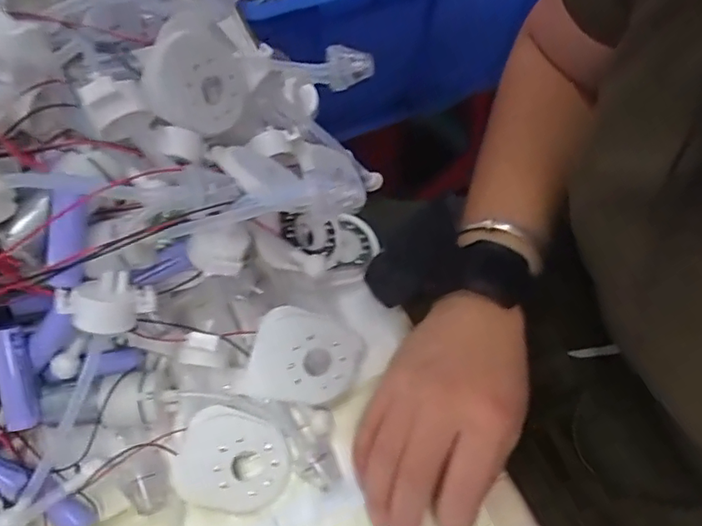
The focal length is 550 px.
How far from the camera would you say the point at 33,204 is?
0.805 ft

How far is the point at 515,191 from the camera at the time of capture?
0.322 metres

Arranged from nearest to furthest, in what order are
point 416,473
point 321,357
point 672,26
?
1. point 672,26
2. point 416,473
3. point 321,357

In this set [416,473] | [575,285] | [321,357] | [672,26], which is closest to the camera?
[672,26]

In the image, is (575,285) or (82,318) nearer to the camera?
(82,318)

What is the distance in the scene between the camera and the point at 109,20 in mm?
278

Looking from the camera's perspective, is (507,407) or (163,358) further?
(163,358)

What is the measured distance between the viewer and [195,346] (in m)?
0.277

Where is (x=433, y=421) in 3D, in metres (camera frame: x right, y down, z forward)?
(0.040, 0.076, 0.263)

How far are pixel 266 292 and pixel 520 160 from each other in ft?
0.553

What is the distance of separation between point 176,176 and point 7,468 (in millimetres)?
167

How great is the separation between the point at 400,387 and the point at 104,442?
158mm

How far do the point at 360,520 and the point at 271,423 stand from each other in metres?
0.068

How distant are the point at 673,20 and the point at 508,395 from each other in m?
0.178

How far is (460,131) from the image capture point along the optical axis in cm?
94.9

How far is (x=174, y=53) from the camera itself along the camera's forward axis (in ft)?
0.857

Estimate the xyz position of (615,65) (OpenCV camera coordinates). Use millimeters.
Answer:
(125, -94, 260)

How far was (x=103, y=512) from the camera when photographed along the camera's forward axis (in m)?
0.285

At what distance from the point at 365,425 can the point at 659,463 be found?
0.193 metres

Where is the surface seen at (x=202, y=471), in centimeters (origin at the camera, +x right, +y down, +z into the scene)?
(-7.6, 10.7, 28.1)

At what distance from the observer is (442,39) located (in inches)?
22.91

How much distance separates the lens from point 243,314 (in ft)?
1.072

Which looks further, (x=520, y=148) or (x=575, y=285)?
(x=575, y=285)
